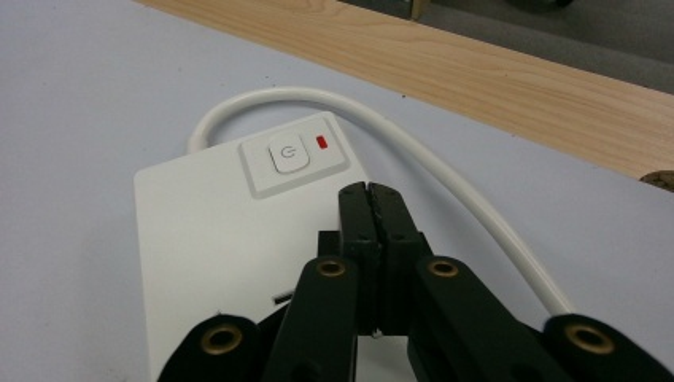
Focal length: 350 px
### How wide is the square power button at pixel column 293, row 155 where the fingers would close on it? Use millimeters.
38 millimeters or so.

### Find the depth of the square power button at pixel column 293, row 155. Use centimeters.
Estimated at 13.3 centimeters.

